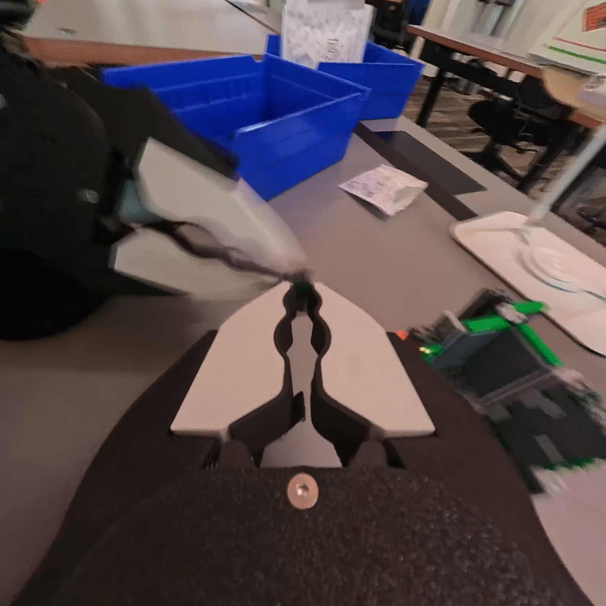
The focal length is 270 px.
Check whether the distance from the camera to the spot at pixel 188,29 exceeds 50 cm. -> Yes
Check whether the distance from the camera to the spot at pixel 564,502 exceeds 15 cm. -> Yes
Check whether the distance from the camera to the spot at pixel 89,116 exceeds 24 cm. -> No
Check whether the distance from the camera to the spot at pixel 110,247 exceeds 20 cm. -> No
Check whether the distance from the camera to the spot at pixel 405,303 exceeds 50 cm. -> No
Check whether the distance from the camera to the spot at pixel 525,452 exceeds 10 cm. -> Yes
